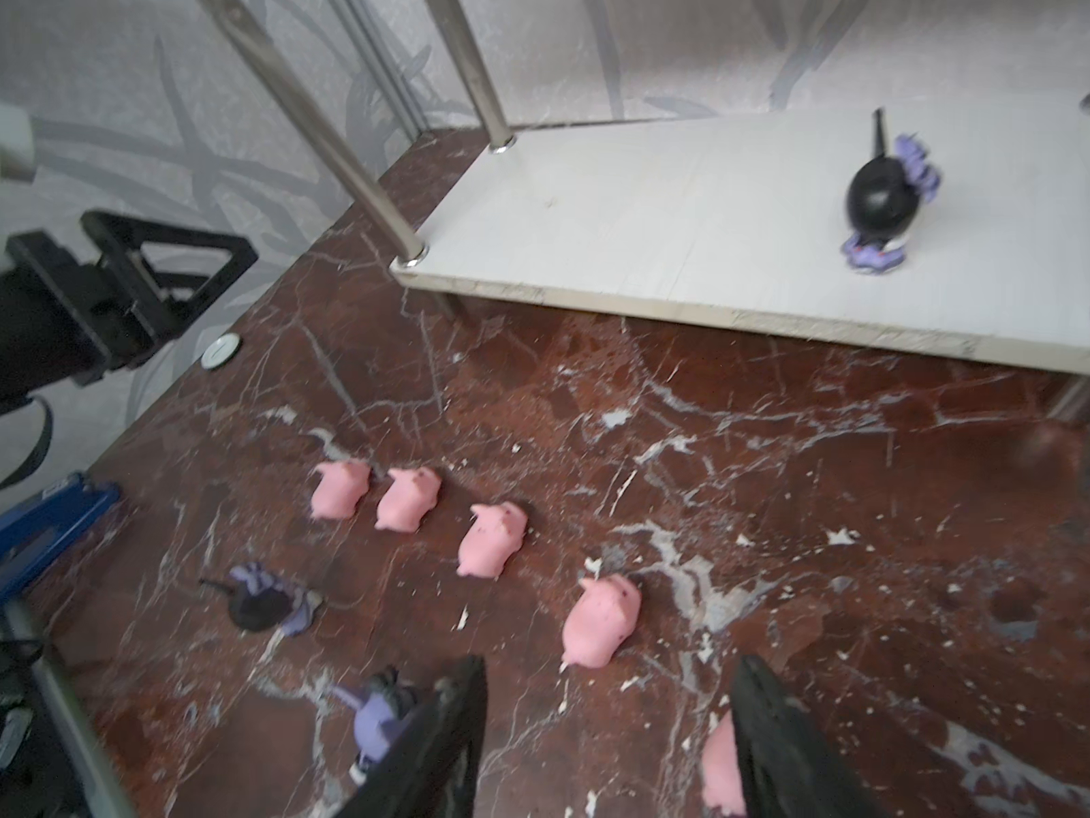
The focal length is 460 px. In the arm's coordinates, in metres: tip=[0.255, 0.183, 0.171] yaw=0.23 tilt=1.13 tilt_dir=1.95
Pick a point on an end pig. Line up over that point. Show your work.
End pig: pixel (719, 767)
Where the gripper would land: (707, 740)
Gap right in the picture ≈ 0.007 m
Gap up in the picture ≈ -0.011 m
Picture right, in the arm's axes = (cos(yaw), sin(yaw)) = (cos(0.23), sin(0.23)) = (0.974, 0.228)
Picture up, in the arm's axes = (-sin(yaw), cos(yaw)) = (-0.228, 0.974)
Move = gap right × picture right + gap up × picture up = 0.007 × (0.974, 0.228) + (-0.011) × (-0.228, 0.974) = (0.009, -0.009) m
New position = tip + move = (0.255, 0.183) + (0.009, -0.009) = (0.264, 0.174) m
Length of the move = √(0.009² + (-0.009)²) = 0.013 m
Lined up to begin with (within 0.02 m)? 0.013 < 0.02, so yes
